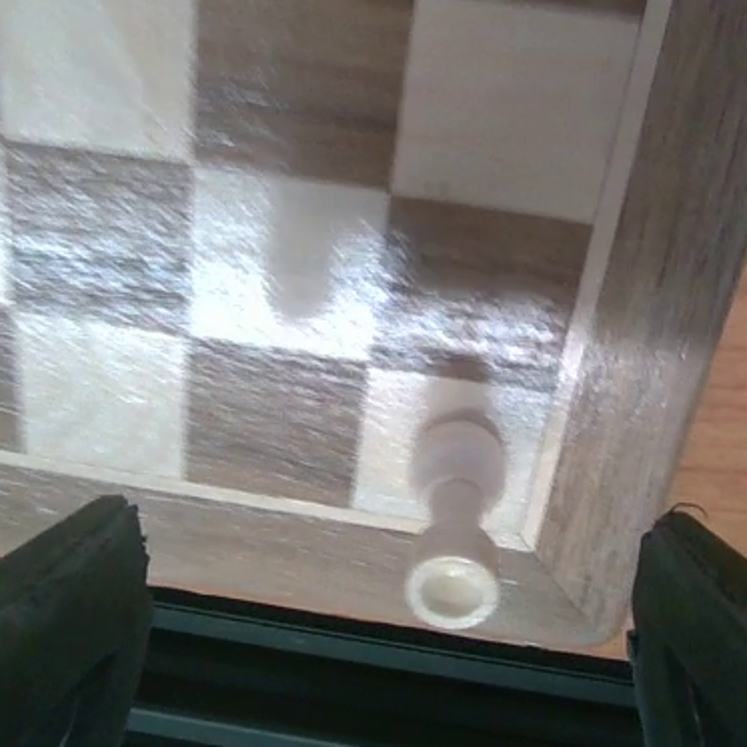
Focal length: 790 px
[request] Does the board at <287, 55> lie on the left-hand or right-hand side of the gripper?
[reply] Left for the board at <287, 55>.
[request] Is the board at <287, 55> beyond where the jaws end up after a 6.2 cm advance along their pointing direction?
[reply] No.
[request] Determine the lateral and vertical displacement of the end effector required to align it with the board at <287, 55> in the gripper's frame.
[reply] Go 1.6 cm to the left and 5.1 cm up.
